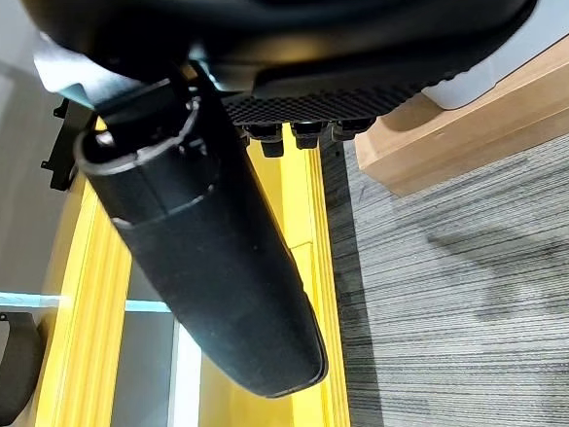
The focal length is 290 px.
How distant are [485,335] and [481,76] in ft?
1.392

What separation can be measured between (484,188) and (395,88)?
0.638 meters

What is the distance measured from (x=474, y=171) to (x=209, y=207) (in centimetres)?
67.5

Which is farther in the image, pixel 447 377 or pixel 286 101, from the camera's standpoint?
pixel 447 377

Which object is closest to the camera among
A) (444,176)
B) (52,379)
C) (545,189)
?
(52,379)

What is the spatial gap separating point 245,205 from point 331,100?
33 millimetres

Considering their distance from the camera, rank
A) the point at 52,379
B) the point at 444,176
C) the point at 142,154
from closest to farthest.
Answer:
the point at 142,154
the point at 52,379
the point at 444,176

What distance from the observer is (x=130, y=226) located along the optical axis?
6.7 cm

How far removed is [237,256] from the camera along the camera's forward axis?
75mm

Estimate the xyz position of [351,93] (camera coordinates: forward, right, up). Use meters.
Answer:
(0.070, 0.015, 0.028)

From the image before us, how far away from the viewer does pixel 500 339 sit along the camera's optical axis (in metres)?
0.504

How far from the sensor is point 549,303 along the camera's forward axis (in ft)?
1.554

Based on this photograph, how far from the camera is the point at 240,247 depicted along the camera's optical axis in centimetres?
7.5

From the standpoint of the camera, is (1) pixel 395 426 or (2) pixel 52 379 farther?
(1) pixel 395 426

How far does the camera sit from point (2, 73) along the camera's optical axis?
2.853 feet

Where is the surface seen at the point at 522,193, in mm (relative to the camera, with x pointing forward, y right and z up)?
(541, 427, 37)

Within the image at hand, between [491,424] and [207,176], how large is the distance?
2.145ft

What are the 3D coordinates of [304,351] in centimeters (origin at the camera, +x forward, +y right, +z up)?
(10.0, 0.7, -4.7)

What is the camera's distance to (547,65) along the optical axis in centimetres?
40.5

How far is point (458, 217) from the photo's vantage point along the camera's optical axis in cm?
60.8

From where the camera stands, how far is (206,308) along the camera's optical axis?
0.080 meters

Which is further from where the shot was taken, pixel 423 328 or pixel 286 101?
pixel 423 328

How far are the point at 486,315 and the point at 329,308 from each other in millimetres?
280
